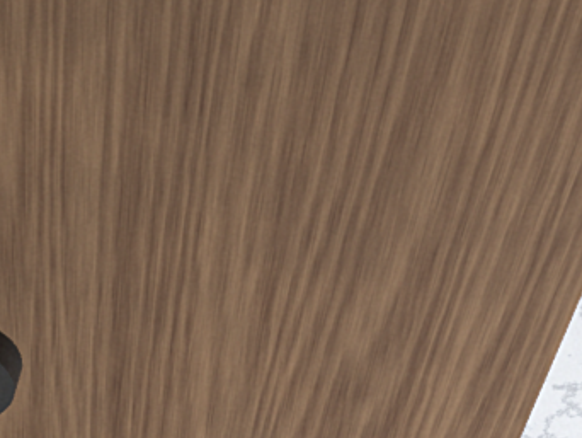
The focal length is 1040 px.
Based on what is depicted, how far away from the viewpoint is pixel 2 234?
494mm

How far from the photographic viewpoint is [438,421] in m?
0.569

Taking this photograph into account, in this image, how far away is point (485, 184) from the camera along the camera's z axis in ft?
1.555

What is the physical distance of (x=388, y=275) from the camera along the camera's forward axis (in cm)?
50.7

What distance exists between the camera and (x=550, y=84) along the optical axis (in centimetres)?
44.3

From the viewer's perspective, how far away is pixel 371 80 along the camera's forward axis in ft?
1.453

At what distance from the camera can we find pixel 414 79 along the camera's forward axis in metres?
0.442
